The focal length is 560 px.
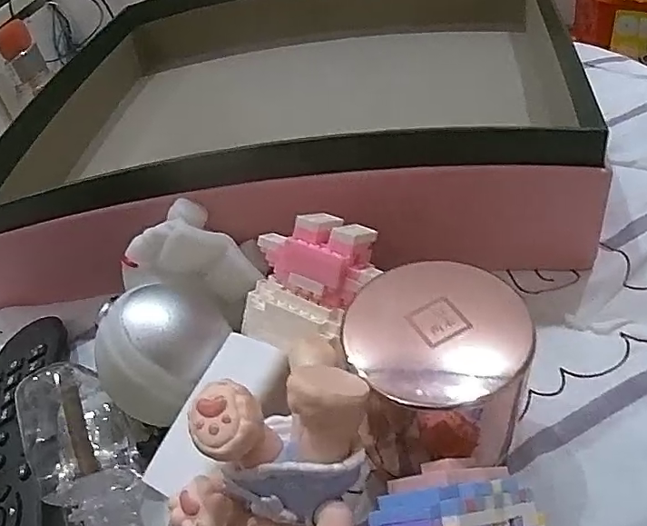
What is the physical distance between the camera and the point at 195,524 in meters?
0.111

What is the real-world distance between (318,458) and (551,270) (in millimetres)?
120

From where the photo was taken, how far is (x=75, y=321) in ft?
0.756

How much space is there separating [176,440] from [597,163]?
146 mm

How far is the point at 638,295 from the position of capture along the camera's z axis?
0.175 m

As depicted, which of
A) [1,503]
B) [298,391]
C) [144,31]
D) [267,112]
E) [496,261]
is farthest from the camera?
[144,31]

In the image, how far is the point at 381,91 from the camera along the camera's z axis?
0.298 meters

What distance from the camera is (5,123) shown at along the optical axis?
104.0cm

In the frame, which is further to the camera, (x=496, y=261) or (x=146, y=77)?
(x=146, y=77)

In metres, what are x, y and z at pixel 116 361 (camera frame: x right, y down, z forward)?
(-0.061, 0.025, 0.154)

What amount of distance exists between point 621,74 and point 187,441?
295mm

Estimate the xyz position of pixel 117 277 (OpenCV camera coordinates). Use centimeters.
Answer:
(-8.6, 0.2, 22.4)

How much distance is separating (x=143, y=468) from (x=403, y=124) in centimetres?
19.4

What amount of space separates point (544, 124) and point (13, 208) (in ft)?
0.767

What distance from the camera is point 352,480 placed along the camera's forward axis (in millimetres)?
112

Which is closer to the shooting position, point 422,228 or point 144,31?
point 422,228

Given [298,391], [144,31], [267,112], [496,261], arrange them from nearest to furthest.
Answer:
[298,391] < [496,261] < [267,112] < [144,31]

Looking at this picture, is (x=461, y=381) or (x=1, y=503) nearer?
(x=461, y=381)

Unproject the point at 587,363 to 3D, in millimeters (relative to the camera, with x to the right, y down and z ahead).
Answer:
(83, 30, 161)

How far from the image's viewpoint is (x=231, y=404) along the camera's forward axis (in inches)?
4.22

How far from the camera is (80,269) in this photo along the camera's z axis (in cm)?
22.4

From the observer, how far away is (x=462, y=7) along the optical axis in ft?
1.105

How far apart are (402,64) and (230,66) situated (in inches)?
4.67
